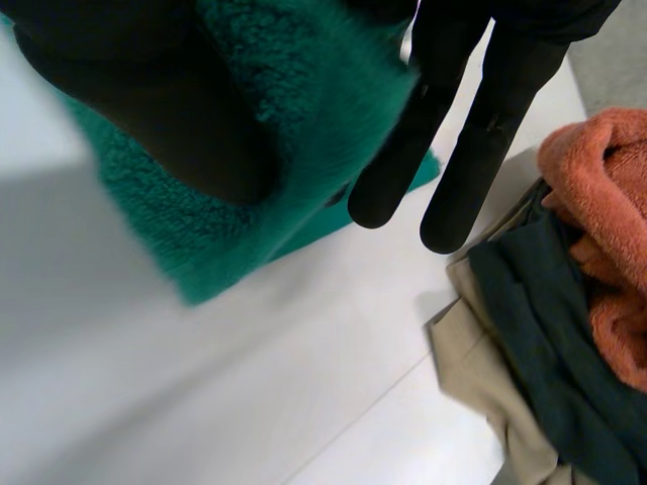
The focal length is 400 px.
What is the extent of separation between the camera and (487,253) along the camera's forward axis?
0.313 m

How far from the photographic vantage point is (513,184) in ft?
1.341

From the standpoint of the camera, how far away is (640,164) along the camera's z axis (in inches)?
9.39

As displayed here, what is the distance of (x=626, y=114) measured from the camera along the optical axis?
231mm

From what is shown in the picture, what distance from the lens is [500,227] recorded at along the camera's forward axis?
1.210 ft

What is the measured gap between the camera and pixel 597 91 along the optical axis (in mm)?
576

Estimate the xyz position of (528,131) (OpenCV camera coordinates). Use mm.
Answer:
(239, -123, 454)

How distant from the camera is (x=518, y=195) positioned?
0.410m

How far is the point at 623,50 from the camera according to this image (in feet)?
1.772
